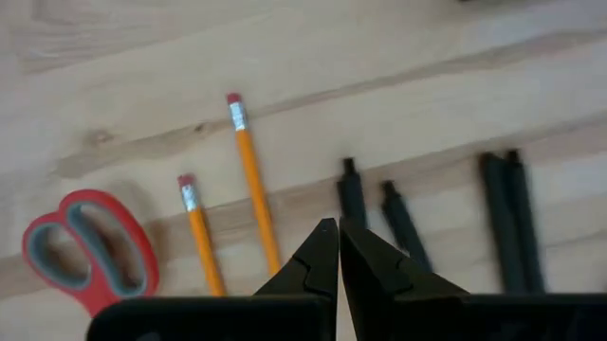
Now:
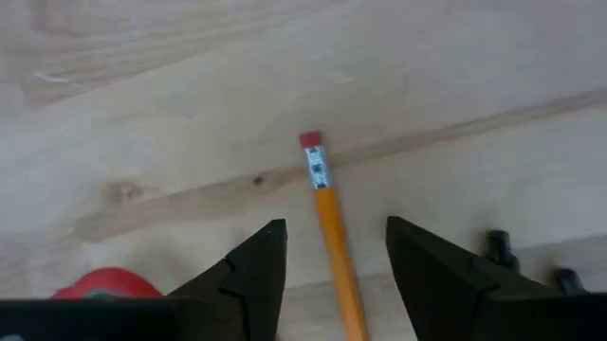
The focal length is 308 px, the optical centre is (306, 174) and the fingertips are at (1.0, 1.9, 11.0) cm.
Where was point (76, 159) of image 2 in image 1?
[62, 113]
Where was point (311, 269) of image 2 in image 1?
[235, 190]
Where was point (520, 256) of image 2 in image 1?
[365, 174]
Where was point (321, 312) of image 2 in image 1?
[243, 221]
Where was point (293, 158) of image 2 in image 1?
[222, 113]
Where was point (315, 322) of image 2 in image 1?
[239, 230]
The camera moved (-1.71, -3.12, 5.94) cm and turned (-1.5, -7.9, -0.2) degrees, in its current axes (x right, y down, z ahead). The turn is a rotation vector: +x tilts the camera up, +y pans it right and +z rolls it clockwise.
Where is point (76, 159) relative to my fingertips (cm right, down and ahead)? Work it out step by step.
Same point in image 1: (62, 113)
Lens distortion: small
Corrected for the turn = (62, 113) rotated by (1.5, 7.9, 0.2) degrees = (124, 110)
Shift in y = 110 - 159 = -49 px
Pixels from centre = 110 - 174 = -64 px
Depth = (focal length * move down - pixels from centre * move ahead) / shift = (308 * (-3.12) - (-64) * 5.94) / (-49) = (-960.96 - (-380.16)) / (-49) = -580.8 / (-49) = 11.9 cm
Right of the camera = (x - centre x) * depth / focal length = (76 - 306) * 11.9 / 308 = -8.9 cm
Down from the camera = (y - centre y) * depth / focal length = (159 - 174) * 11.9 / 308 = -0.6 cm
Offset = (right, down, depth) - fingertips = (-8.9, -0.6, 11.9) - (1.0, 1.9, 11.0) = (-9.9, -2.5, 0.9) cm
Between the fingers? no
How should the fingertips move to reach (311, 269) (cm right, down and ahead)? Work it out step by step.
Same point in image 1: (235, 190)
Lens distortion: small
Corrected for the turn = (235, 190) rotated by (1.5, 7.9, 0.2) degrees = (279, 181)
Shift in y = 181 - 269 = -88 px
Pixels from centre = 181 - 174 = 7 px
Depth = (focal length * move down - pixels from centre * move ahead) / shift = (308 * (-3.12) - 7 * 5.94) / (-88) = (-960.96 - 41.58) / (-88) = -1002.54 / (-88) = 11.4 cm
Right of the camera = (x - centre x) * depth / focal length = (311 - 306) * 11.4 / 308 = 0.2 cm
Down from the camera = (y - centre y) * depth / focal length = (269 - 174) * 11.4 / 308 = 3.5 cm
Offset = (right, down, depth) - fingertips = (0.2, 3.5, 11.4) - (1.0, 1.9, 11.0) = (-0.8, 1.6, 0.4) cm
Between the fingers? maybe
